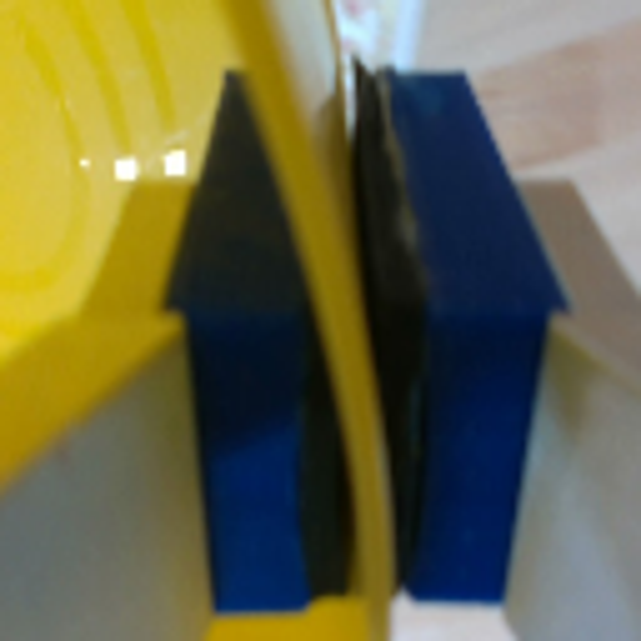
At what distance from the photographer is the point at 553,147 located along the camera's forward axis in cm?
27.1

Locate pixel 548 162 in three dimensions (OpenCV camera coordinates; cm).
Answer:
(10.0, -5.1, 27.3)

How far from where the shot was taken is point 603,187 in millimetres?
277

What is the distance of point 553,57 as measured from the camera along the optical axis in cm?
25.1

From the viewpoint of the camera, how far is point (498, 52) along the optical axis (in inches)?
9.88

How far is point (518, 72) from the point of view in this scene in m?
0.254

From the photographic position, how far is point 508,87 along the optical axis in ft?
0.845

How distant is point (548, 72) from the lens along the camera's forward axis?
0.253 meters

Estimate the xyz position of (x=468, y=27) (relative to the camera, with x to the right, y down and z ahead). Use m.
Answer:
(0.058, -0.086, 0.246)

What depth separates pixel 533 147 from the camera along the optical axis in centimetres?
27.1

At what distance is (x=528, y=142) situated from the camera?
0.270 meters
